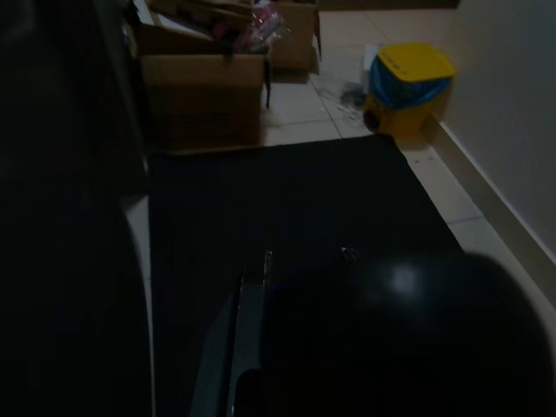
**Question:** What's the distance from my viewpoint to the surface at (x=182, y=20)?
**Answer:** 99 centimetres

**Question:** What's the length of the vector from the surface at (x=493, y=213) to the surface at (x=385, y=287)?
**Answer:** 118 centimetres

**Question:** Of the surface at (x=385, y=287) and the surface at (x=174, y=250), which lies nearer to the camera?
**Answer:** the surface at (x=385, y=287)

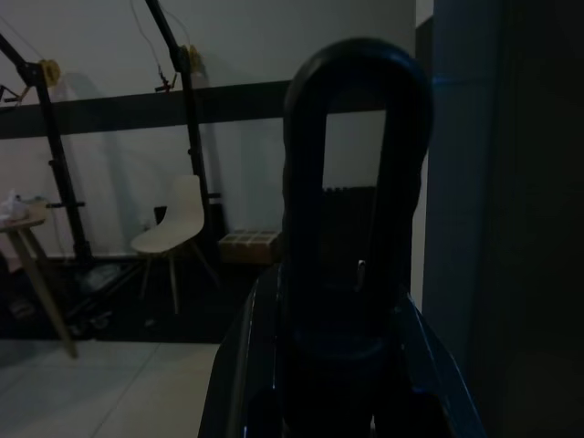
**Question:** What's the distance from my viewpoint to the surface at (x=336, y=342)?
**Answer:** 7 centimetres

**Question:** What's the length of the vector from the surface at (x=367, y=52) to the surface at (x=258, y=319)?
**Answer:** 5 centimetres

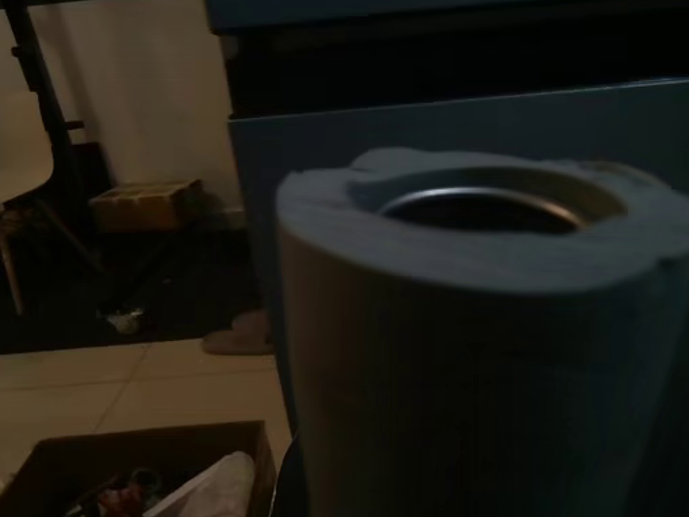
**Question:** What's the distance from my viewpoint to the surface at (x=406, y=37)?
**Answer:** 29 centimetres

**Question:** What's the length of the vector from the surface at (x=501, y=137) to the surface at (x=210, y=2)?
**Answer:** 17 centimetres

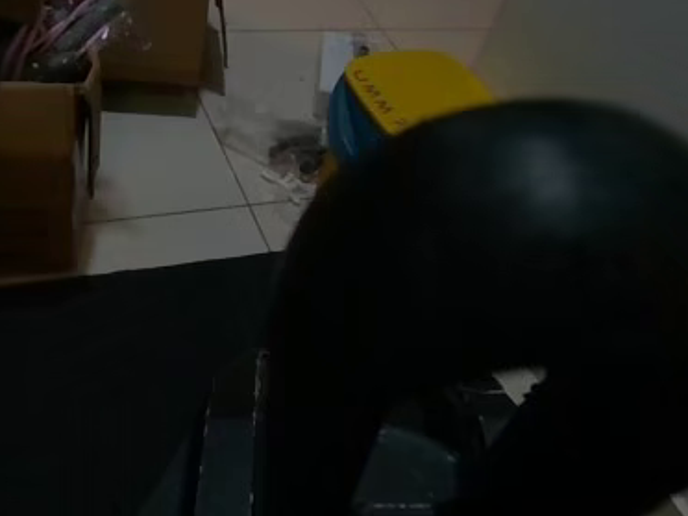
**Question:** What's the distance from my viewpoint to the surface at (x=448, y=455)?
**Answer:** 8 centimetres

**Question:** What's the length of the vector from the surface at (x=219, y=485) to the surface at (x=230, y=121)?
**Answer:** 141 centimetres

